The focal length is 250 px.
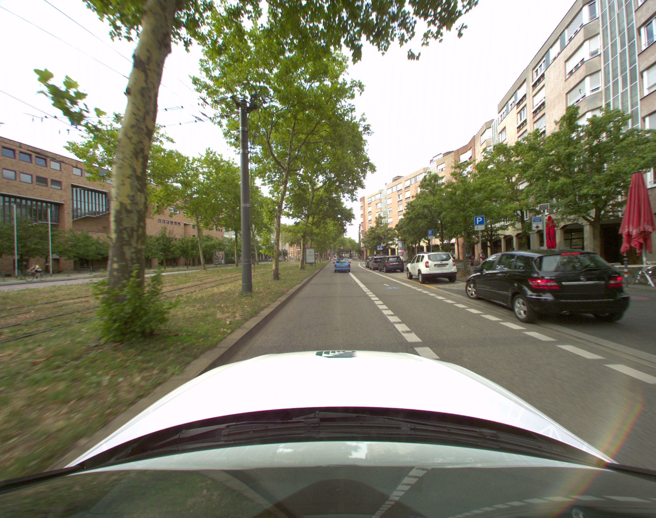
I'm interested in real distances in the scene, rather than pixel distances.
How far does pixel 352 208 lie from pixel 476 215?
22373 millimetres

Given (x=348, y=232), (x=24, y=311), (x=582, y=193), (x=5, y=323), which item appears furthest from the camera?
(x=348, y=232)

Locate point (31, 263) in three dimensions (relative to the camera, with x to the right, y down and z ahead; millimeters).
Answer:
(-51575, 945, 41969)

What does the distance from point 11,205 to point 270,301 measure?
191 ft

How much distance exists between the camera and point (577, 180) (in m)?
13.2

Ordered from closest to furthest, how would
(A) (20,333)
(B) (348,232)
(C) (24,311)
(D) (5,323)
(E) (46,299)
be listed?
1. (A) (20,333)
2. (D) (5,323)
3. (C) (24,311)
4. (E) (46,299)
5. (B) (348,232)

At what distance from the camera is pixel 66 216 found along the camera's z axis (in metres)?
44.1

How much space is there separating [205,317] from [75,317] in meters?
4.56

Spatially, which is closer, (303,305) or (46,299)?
(303,305)

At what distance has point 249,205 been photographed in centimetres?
919

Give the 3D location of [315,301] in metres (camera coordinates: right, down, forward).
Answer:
(-0.56, 1.49, 8.37)

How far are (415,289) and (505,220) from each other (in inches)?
645

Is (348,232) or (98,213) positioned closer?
(348,232)

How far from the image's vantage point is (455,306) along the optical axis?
23.7 feet

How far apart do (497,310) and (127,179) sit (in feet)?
28.2

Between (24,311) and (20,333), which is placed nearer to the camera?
(20,333)

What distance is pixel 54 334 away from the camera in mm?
5023

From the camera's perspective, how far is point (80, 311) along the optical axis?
742cm

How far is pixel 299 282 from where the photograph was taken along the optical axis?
1287 centimetres

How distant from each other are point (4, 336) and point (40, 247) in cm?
3903

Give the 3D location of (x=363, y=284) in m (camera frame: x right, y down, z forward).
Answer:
(1.69, 1.44, 13.45)

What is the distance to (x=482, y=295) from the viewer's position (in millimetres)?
7883

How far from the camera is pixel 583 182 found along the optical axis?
1287 centimetres
